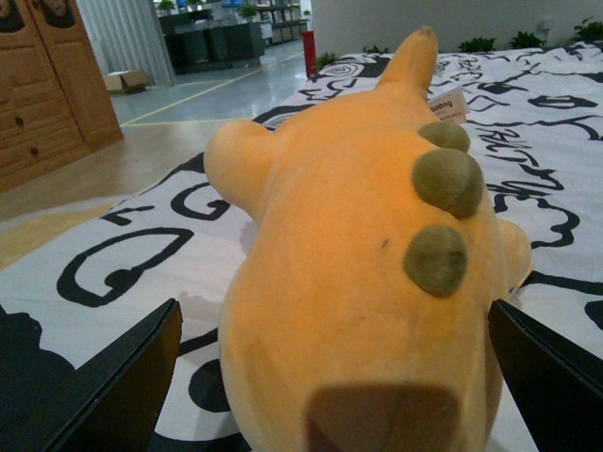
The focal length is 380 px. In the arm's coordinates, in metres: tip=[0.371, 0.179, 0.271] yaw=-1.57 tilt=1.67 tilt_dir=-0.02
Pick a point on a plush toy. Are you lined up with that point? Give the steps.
Plush toy: at (356, 348)
Where the gripper would land, going straight down: (330, 313)
Offset right in the image ≈ 0.005 m
Offset up in the image ≈ -0.008 m
Image right, in the arm's axes = (cos(yaw), sin(yaw)) = (cos(-1.57), sin(-1.57)) = (0.001, -1.000)
Image up, in the arm's axes = (-sin(yaw), cos(yaw)) = (1.000, 0.001)
Move = offset right × image right + offset up × image up = 0.005 × (0.001, -1.000) + (-0.008) × (1.000, 0.001) = (-0.008, -0.005) m
New position = tip + move = (0.371, 0.179) + (-0.008, -0.005) = (0.363, 0.174) m
Length of the move = √((-0.008)² + (-0.005)²) = 0.009 m
Lined up (within 0.02 m)? 0.009 < 0.02, so yes
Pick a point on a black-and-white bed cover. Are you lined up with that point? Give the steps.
Black-and-white bed cover: at (172, 242)
Where the gripper would land, going straight down: (330, 313)
Offset right in the image ≈ -0.118 m
Offset up in the image ≈ 0.179 m
Image right, in the arm's axes = (cos(yaw), sin(yaw)) = (cos(-1.57), sin(-1.57)) = (0.001, -1.000)
Image up, in the arm's axes = (-sin(yaw), cos(yaw)) = (1.000, 0.001)
Move = offset right × image right + offset up × image up = -0.118 × (0.001, -1.000) + 0.179 × (1.000, 0.001) = (0.179, 0.118) m
New position = tip + move = (0.371, 0.179) + (0.179, 0.118) = (0.550, 0.297) m
Length of the move = √(0.179² + 0.118²) = 0.214 m
Lined up (within 0.02 m)? 0.214 ≥ 0.02, so no
